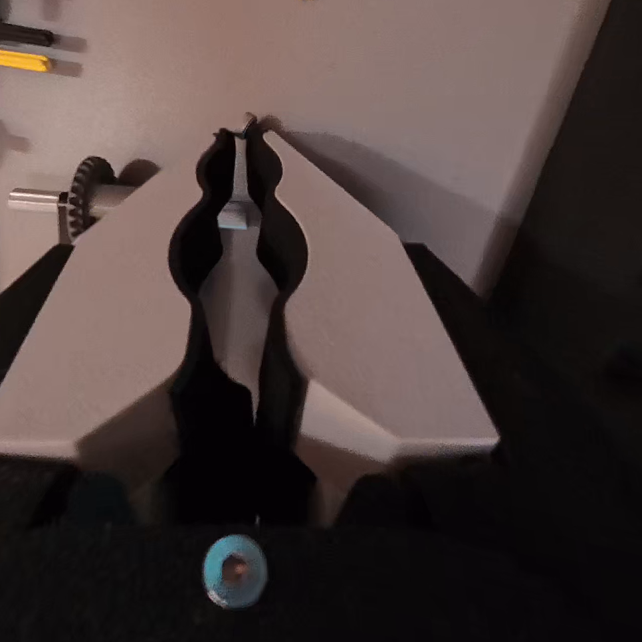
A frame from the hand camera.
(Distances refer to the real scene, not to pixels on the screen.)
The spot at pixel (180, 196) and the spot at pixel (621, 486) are 8.1 centimetres apart.
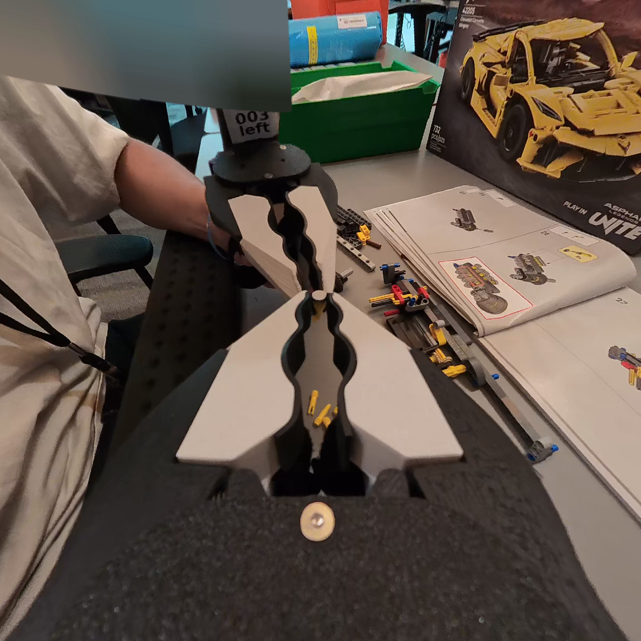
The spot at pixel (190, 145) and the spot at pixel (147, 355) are 128.4 centimetres apart.
